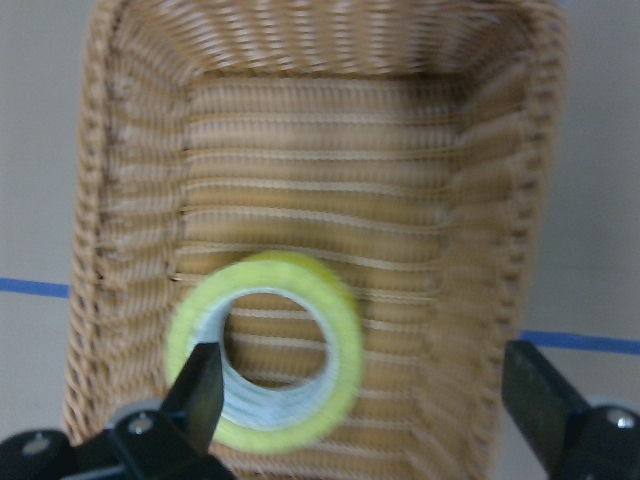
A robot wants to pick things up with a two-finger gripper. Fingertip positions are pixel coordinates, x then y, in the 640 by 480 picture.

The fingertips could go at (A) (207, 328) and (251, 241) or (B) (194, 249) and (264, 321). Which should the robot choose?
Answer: B

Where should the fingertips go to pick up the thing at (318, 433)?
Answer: [[303, 362], [360, 407]]

